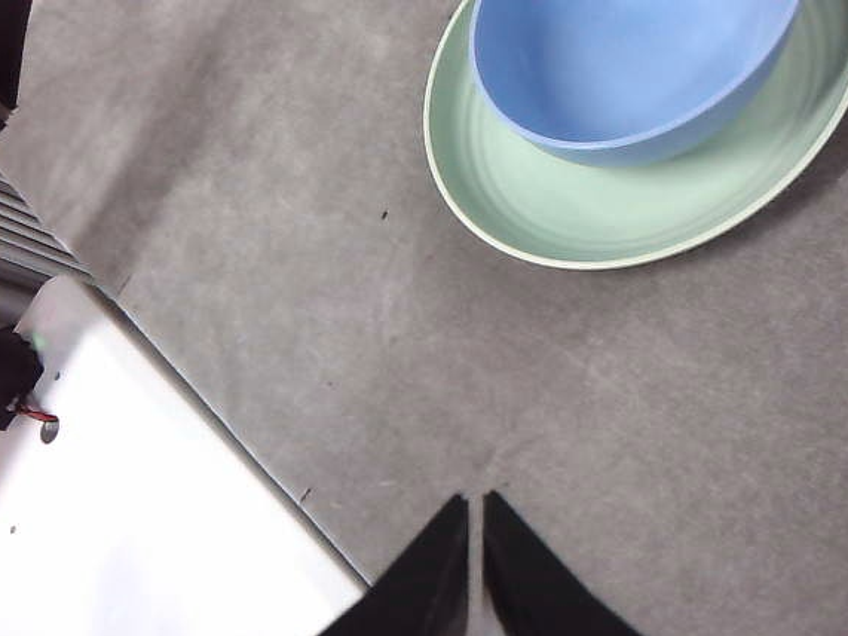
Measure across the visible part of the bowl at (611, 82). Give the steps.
Physical span ≈ 11.7 cm
Edge pixels: (477, 82), (764, 82)
Apparent span = 764 − 477 = 287 px
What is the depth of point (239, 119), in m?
0.450
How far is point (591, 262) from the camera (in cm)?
28.7
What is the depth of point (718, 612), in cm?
25.3
